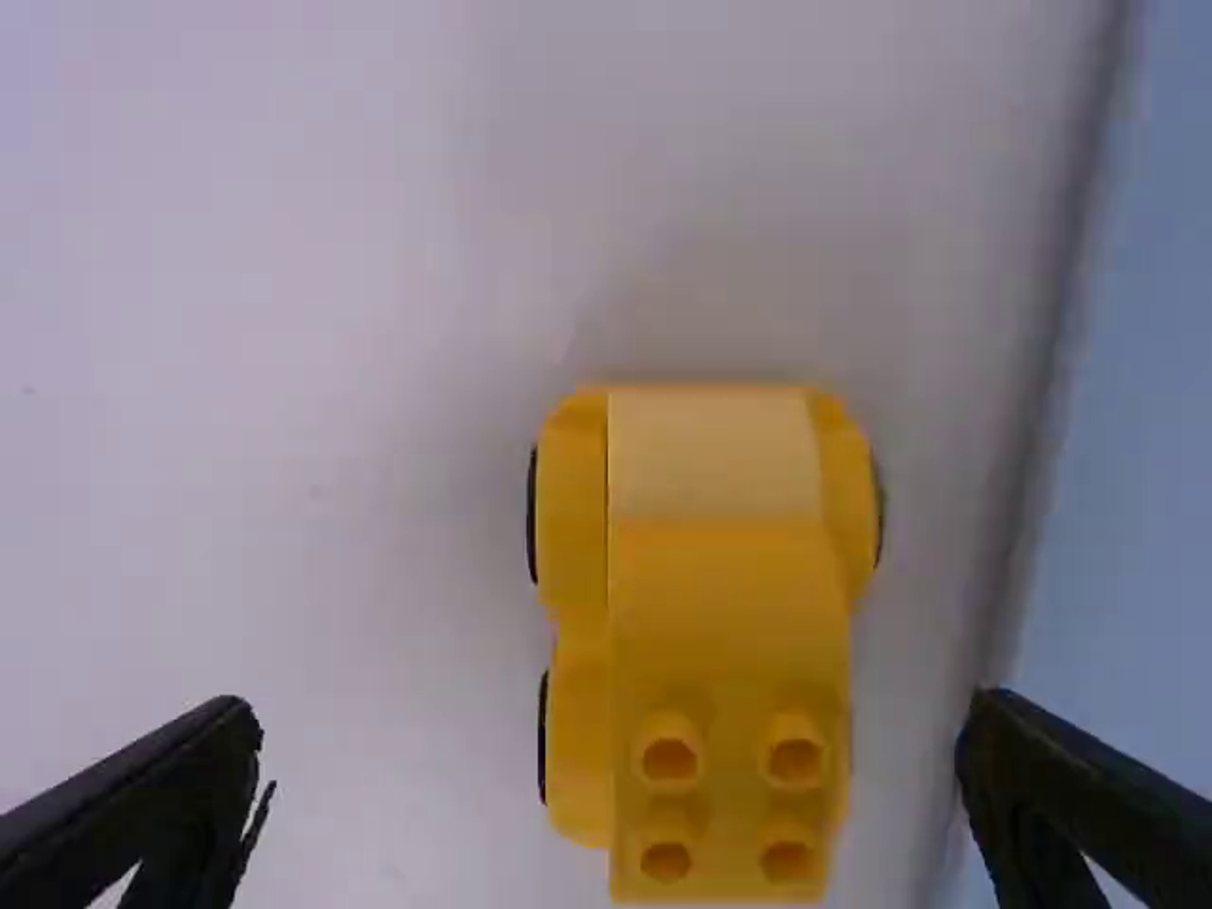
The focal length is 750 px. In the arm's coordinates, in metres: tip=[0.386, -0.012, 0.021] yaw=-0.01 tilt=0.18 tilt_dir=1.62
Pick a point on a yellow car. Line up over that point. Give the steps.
Yellow car: pixel (720, 589)
Spot straight below the gripper: (613, 735)
Offset right in the image ≈ 0.014 m
Offset up in the image ≈ 0.018 m
Image right, in the arm's axes = (cos(yaw), sin(yaw)) = (cos(-0.01), sin(-0.01)) = (1.000, -0.010)
Image up, in the arm's axes = (-sin(yaw), cos(yaw)) = (0.010, 1.000)
Move = offset right * image right + offset up * image up = 0.014 * (1.000, -0.010) + 0.018 * (0.010, 1.000) = (0.014, 0.018) m
Goal = tip + move = (0.386, -0.012) + (0.014, 0.018) = (0.400, 0.006) m
Distance to move = sqrt(0.014^2 + 0.018^2) = 0.023 m
Lined up before moving (within 0.02 m)? 0.023 >= 0.02, so no
